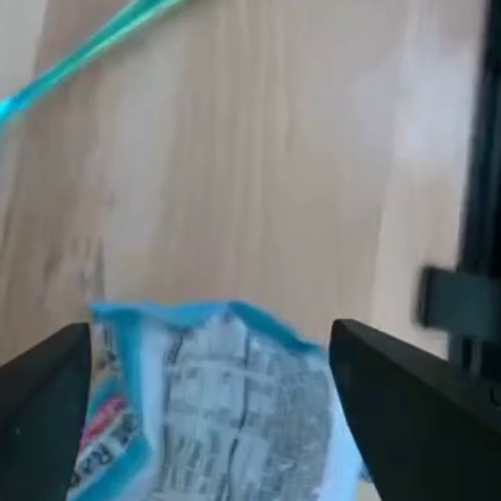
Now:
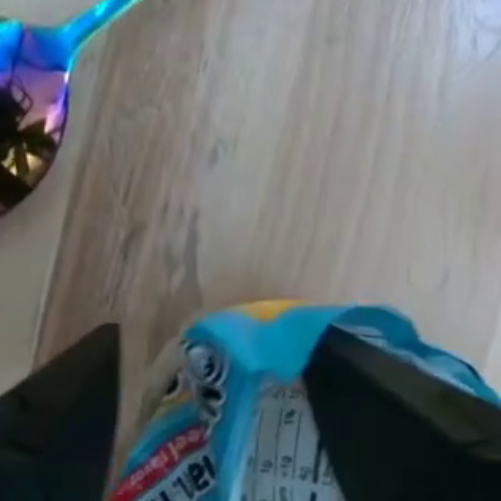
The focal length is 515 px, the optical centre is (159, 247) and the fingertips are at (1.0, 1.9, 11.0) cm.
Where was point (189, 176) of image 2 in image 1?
[93, 218]
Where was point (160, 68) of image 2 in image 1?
[66, 143]
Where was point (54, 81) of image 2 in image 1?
out of view
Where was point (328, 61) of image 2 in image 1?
[197, 128]
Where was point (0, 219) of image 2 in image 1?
out of view
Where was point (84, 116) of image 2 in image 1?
[9, 178]
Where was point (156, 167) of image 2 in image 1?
[66, 213]
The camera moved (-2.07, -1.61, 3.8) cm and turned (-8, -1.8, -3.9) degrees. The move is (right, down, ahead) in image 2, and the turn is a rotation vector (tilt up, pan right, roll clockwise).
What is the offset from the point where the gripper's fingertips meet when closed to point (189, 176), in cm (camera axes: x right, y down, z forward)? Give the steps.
Match in image 1: (93, 218)
Lens distortion: small
Without the rotation = (93, 218) rotated by (8, 1.8, 3.9) degrees = (113, 141)
Disparity in x = 113 − 189 = -76 px
Pixels from centre = 113 − 159 = -46 px
Depth = (focal length × move right − pixels from centre × move ahead) ÷ disparity = (515 × (-2.07) − (-46) × 3.8) ÷ (-76) = (-1066.05 − (-174.8)) ÷ (-76) = -891.25 ÷ (-76) = 11.7 cm
Right of the camera = (x − centre x) × depth ÷ focal length = (189 − 159) × 11.7 ÷ 515 = 0.7 cm
Down from the camera = (y − centre y) × depth ÷ focal length = (176 − 247) × 11.7 ÷ 515 = -1.6 cm
From the fingertips = (right, down, depth) − fingertips = (0.7, -1.6, 11.7) − (1.0, 1.9, 11.0) = (-0.3, -3.5, 0.7) cm
Between the fingers? no
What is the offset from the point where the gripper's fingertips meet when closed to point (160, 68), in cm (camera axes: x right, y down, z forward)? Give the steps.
Match in image 1: (66, 143)
Lens distortion: small
Without the rotation = (66, 143) rotated by (8, 1.8, 3.9) degrees = (89, 60)
Disparity in x = 89 − 160 = -71 px
Pixels from centre = 89 − 159 = -70 px
Depth = (focal length × move right − pixels from centre × move ahead) ÷ disparity = (515 × (-2.07) − (-70) × 3.8) ÷ (-71) = (-1066.05 − (-266)) ÷ (-71) = -800.05 ÷ (-71) = 11.3 cm
Right of the camera = (x − centre x) × depth ÷ focal length = (160 − 159) × 11.3 ÷ 515 = 0.0 cm
Down from the camera = (y − centre y) × depth ÷ focal length = (68 − 247) × 11.3 ÷ 515 = -3.9 cm
From the fingertips = (right, down, depth) − fingertips = (0.0, -3.9, 11.3) − (1.0, 1.9, 11.0) = (-1.0, -5.8, 0.3) cm
Between the fingers? no
